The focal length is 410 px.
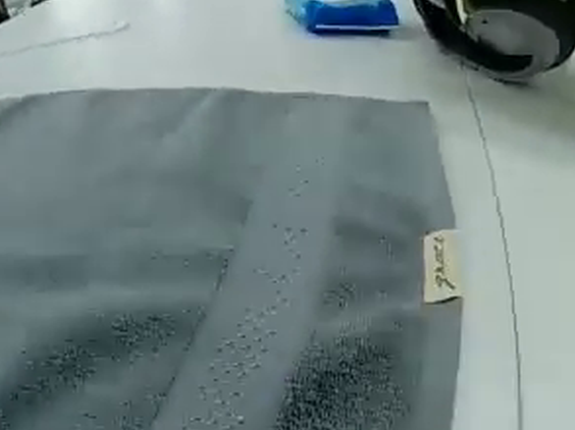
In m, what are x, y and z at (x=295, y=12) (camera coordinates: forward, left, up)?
(0.488, -0.009, 0.262)

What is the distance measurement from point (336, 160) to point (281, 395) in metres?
0.146

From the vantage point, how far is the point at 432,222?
0.199m

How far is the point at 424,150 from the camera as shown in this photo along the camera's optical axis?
251 millimetres

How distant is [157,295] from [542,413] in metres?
0.164

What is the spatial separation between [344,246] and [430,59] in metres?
0.292

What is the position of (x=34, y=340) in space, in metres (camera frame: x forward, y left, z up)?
(0.150, 0.111, -0.050)

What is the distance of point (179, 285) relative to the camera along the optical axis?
0.171 m

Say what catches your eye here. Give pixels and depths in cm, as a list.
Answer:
- small cream label [438,266]: 17.7 cm
- grey towel [140,260]: 18.4 cm

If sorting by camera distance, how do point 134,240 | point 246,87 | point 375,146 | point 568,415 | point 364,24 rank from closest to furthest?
point 568,415, point 134,240, point 375,146, point 246,87, point 364,24

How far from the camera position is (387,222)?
0.199m

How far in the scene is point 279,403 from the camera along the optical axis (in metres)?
0.130

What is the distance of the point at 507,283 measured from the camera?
0.169 meters

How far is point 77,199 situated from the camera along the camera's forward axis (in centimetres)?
22.3

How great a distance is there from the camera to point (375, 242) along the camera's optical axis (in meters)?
0.188

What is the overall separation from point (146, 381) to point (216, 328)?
0.034 m

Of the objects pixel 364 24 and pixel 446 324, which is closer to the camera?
pixel 446 324

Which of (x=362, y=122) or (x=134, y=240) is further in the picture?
(x=362, y=122)
